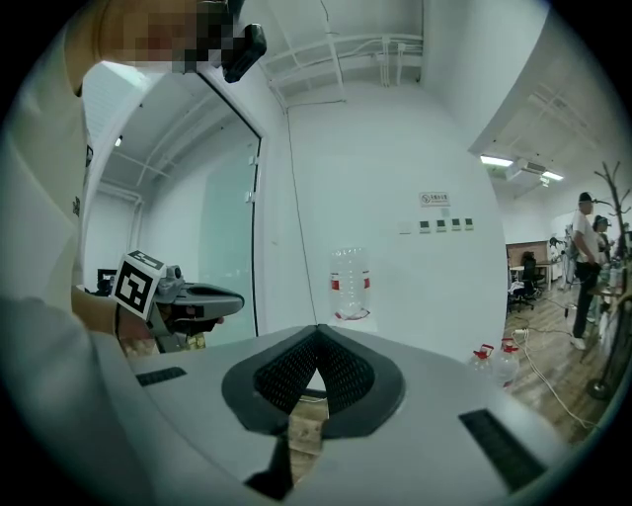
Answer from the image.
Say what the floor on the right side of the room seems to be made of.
The floor seems to be made of wood or wood-look planks.

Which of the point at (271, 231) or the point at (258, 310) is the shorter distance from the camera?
the point at (258, 310)

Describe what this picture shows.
A fisheye view over a grey gripper with dark textured jaws shows a white-walled room with a large clear plastic bottle by the wall, another handheld device on the left, and people standing in an open area on the right.

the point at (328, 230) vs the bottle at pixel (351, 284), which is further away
the point at (328, 230)

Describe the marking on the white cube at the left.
It has a black and white square marker pattern on its face.

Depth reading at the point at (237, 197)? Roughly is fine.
1089 millimeters

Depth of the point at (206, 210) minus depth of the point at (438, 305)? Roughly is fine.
418 millimeters

